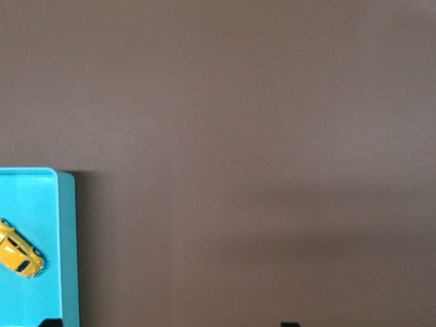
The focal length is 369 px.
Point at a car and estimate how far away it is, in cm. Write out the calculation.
Pixel: (12, 248)
Endpoints: (0, 263), (23, 238)
Size in the image = sqrt((23 - 0)**2 + (263 - 238)**2) = 34 px
Real size ~ 5.1 cm
Depth = focal length * real size / size in the image = 369 * 5.1 / 34 = 55.3 cm
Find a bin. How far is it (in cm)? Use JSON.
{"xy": [69, 256], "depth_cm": 57.0}
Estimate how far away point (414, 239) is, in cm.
61.3
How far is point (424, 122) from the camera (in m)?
0.596
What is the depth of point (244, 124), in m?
0.596
